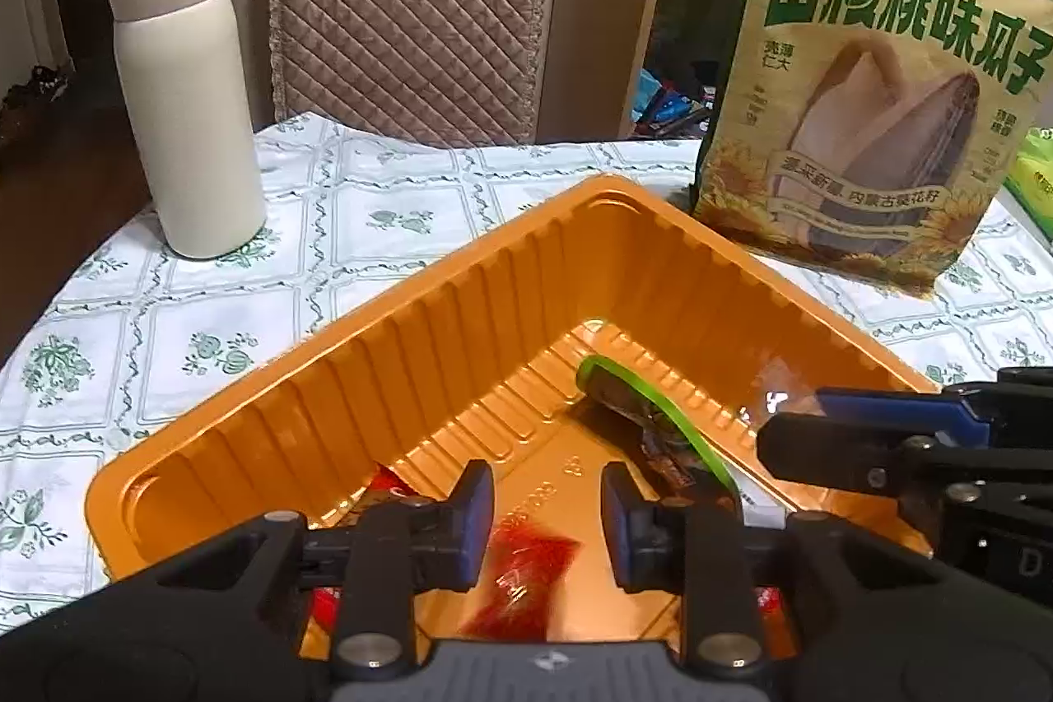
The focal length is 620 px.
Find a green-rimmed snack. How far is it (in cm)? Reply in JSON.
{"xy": [673, 444], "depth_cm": 24.1}
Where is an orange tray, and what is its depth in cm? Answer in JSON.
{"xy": [449, 370], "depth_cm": 25.5}
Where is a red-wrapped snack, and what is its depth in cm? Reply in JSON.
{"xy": [527, 556], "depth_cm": 22.7}
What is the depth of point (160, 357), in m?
0.266
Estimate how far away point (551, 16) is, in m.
1.097
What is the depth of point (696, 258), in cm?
27.6
